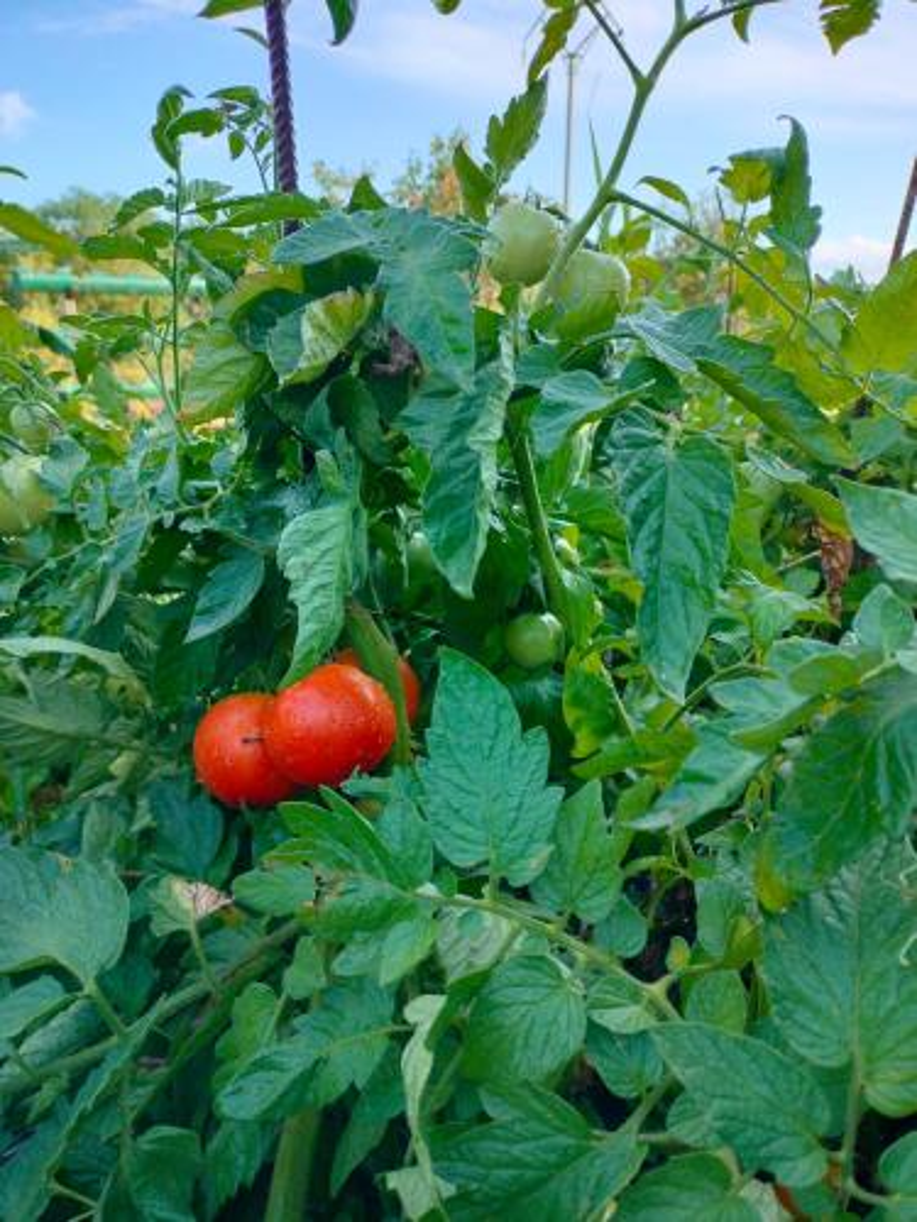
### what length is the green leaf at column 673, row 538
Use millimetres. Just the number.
137

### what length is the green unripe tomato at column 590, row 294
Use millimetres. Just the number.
55

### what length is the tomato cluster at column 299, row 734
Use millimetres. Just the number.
132

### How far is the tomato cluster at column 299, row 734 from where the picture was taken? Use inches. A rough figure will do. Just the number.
44

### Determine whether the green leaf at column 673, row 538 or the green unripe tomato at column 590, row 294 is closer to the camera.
green leaf

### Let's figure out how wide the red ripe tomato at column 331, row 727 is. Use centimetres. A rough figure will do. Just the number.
7

